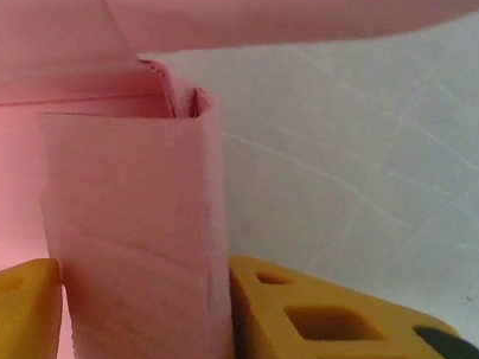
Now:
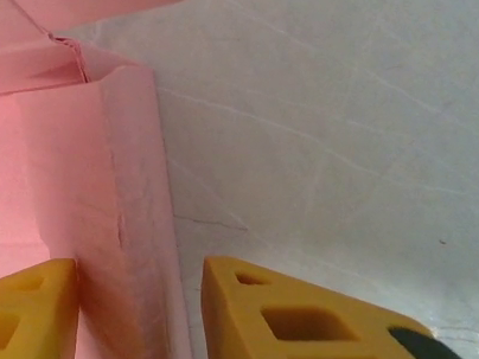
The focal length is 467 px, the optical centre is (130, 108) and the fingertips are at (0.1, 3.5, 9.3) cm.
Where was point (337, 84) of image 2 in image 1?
[380, 133]
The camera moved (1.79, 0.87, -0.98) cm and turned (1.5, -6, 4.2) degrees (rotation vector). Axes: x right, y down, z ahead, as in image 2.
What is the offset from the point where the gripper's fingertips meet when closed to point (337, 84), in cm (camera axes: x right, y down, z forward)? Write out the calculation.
Same point in image 1: (380, 133)
Lens distortion: small
Corrected for the turn = (380, 133) rotated by (-1.5, 6, -4.2) degrees = (449, 126)
Parallax in x = 449 − 337 = 112 px
Pixels from centre = 449 − 130 = 319 px
Depth = (focal length × move right − pixels from centre × move ahead) / parallax = (467 × 1.79 − 319 × (-0.98)) / 112 = (835.93 − (-312.62)) / 112 = 1148.55 / 112 = 10.3 cm
Right of the camera = (x − centre x) × depth / focal length = (337 − 130) × 10.3 / 467 = 4.6 cm
Down from the camera = (y − centre y) × depth / focal length = (84 − 108) × 10.3 / 467 = -0.5 cm
Offset = (right, down, depth) − fingertips = (4.6, -0.5, 10.3) − (0.1, 3.5, 9.3) = (4.5, -4.0, 1.0) cm
Between the fingers? no
